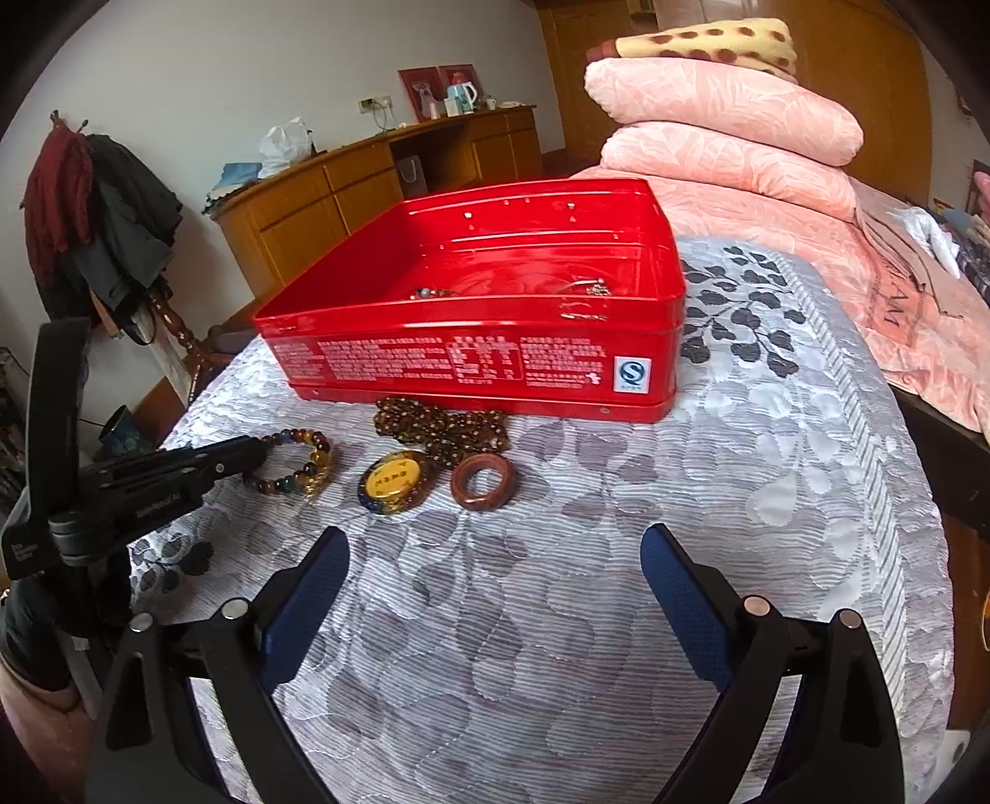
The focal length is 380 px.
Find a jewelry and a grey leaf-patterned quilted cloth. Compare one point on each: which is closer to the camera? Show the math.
Jewelry: pixel (469, 467), depth ≈ 17.2 cm
Grey leaf-patterned quilted cloth: pixel (503, 654), depth ≈ 11.7 cm
Depths: 11.7 < 17.2
Closer: grey leaf-patterned quilted cloth
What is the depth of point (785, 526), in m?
0.120
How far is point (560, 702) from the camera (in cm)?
10.0
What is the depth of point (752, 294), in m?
0.233
